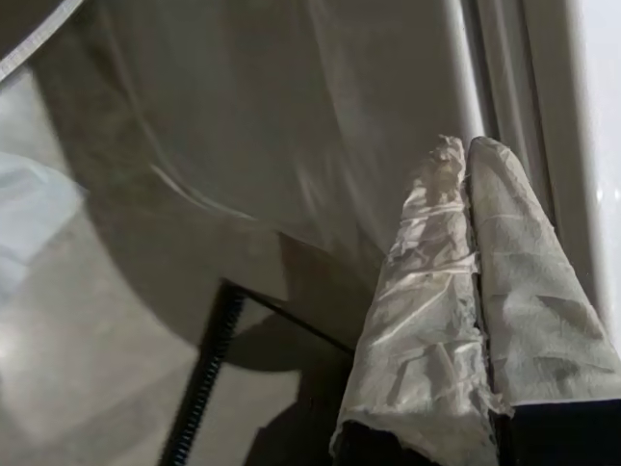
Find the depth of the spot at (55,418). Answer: 59.3 cm
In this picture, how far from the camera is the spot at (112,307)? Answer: 61.3 cm
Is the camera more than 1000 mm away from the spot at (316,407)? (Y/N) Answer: N
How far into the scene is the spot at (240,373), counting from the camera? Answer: 69.8 cm
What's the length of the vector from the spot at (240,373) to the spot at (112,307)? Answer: 15.9 cm
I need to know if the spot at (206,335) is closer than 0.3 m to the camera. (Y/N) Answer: N
